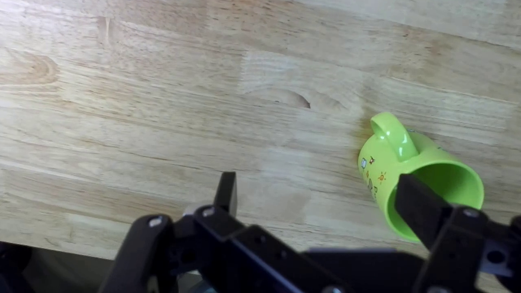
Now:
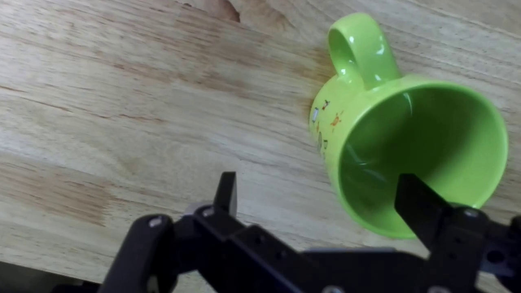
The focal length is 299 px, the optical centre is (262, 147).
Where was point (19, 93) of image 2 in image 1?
[169, 161]
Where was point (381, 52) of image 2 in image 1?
[405, 141]
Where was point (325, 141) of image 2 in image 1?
[375, 188]
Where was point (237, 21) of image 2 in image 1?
[309, 107]
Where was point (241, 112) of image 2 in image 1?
[311, 161]
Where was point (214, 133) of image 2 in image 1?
[294, 175]
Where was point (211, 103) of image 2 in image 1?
[292, 157]
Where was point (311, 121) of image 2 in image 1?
[361, 166]
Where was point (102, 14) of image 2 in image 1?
[223, 111]
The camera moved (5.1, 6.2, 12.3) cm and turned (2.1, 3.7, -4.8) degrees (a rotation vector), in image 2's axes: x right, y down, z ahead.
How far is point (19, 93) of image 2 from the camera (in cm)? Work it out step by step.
In image 1: (169, 161)
Lens distortion: small
Without the rotation = (169, 161) rotated by (-2.1, -3.7, 4.8) degrees = (146, 164)
Parallax in x = 146 − 19 = 127 px
Pixels from centre = 146 − 262 = -116 px
Depth = (focal length × move right − pixels from centre × move ahead) ÷ parallax = (299 × 5.1 − (-116) × 12.3) ÷ 127 = (1524.9 − (-1426.8)) ÷ 127 = 2951.7 ÷ 127 = 23.2 cm
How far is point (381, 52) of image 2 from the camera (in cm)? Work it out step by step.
In image 1: (405, 141)
Lens distortion: small
Without the rotation = (405, 141) rotated by (-2.1, -3.7, 4.8) degrees = (382, 163)
Parallax in y = 163 − 52 = 111 px
Pixels from centre = 163 − 147 = 16 px
Depth = (focal length × move down − pixels from centre × move ahead) ÷ parallax = (299 × 6.2 − 16 × 12.3) ÷ 111 = (1853.8 − 196.8) ÷ 111 = 1657 ÷ 111 = 14.9 cm
